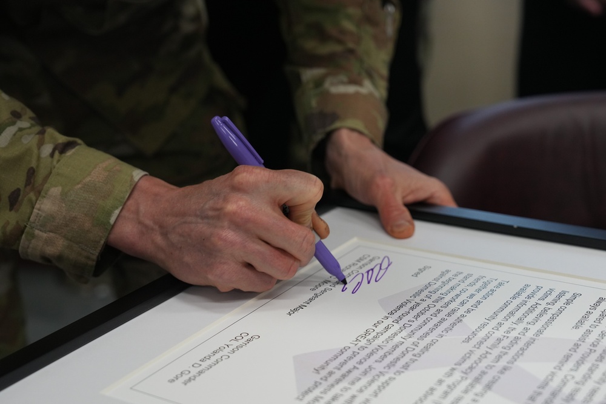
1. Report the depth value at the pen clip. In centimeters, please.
64.5 cm
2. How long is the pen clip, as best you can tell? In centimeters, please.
4.3 cm
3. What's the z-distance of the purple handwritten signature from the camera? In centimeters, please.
64.3 cm
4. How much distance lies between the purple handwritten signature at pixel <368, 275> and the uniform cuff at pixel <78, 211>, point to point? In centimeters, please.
19.7 cm
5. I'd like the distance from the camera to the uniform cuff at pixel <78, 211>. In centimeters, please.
64.3 cm
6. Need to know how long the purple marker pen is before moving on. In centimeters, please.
14.1 cm
